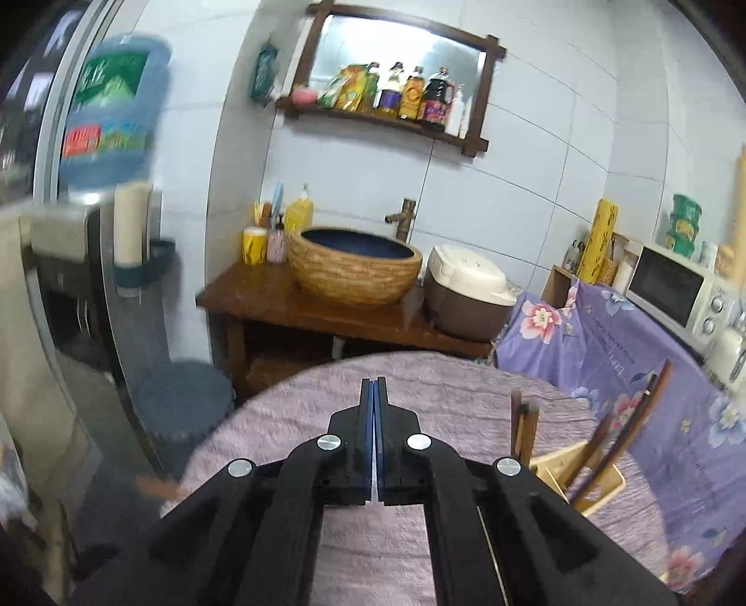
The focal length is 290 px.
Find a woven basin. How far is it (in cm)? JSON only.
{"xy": [354, 266], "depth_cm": 62.6}
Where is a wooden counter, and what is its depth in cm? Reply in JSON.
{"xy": [297, 308], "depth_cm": 66.3}
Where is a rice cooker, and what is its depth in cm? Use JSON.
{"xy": [465, 288], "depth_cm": 60.7}
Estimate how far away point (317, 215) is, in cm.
98.2
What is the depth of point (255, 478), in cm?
6.2
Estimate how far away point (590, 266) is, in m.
0.885
